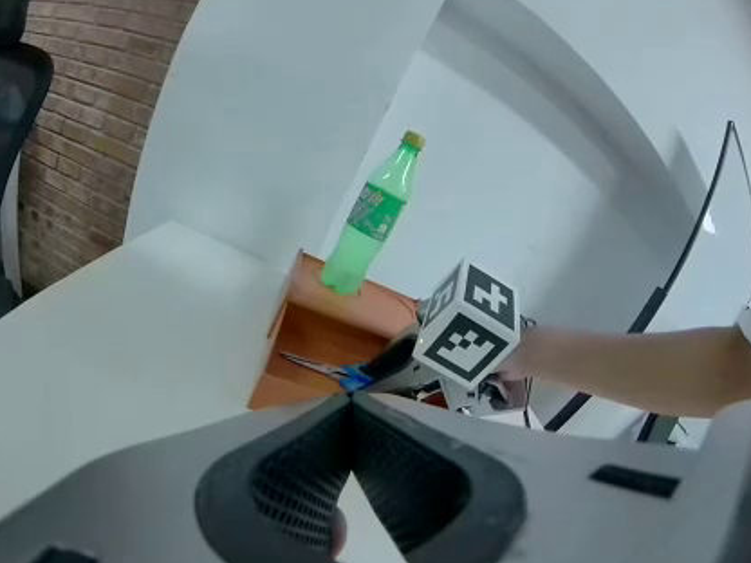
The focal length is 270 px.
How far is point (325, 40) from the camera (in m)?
0.384
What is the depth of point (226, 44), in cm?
38.0
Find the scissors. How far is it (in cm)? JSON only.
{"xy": [349, 378], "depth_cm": 32.1}
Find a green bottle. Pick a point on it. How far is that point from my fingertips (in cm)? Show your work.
Where the fingertips would meet: pixel (360, 386), depth ~ 11.0 cm
Green bottle: pixel (381, 201), depth ~ 33.3 cm
Forward = object depth - fingertip depth = 33.3 - 11.0 = 22.3 cm
Right of the fingertips ~ 4.2 cm
Down from the fingertips ~ -12.9 cm
Straight-line distance = sqrt(forward**2 + right**2 + down**2) = sqrt(22.3**2 + 4.2**2 + (-12.9)**2) = 26.1 cm
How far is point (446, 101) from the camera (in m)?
0.573
